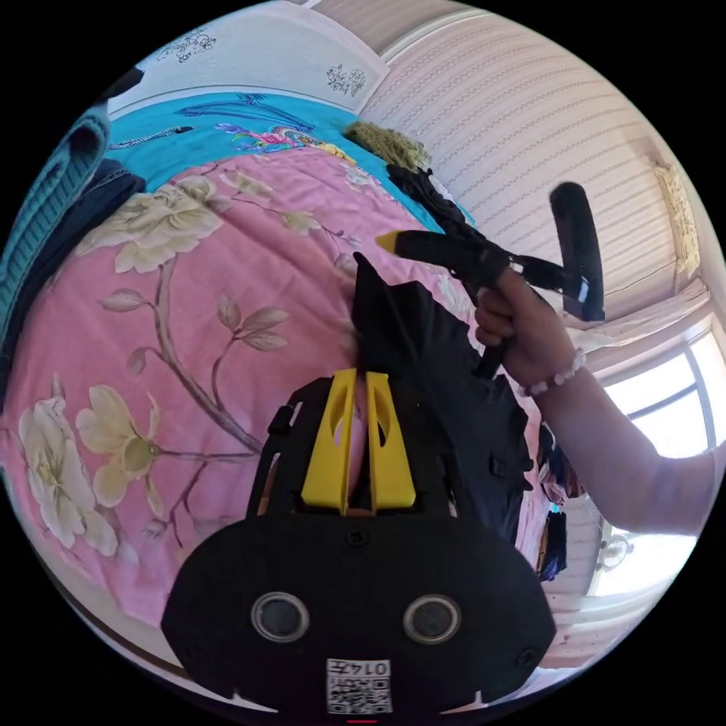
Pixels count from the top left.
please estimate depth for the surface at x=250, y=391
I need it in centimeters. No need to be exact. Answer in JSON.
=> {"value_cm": 16}
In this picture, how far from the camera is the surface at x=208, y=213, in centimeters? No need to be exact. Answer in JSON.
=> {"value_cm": 18}
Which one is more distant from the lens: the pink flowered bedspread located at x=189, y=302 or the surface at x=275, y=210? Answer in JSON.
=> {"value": "surface at x=275, y=210"}
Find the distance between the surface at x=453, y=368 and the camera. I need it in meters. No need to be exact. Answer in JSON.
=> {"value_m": 0.37}
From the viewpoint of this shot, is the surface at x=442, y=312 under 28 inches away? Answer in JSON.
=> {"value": true}
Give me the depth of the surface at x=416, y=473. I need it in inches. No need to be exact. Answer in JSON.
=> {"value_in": 3}
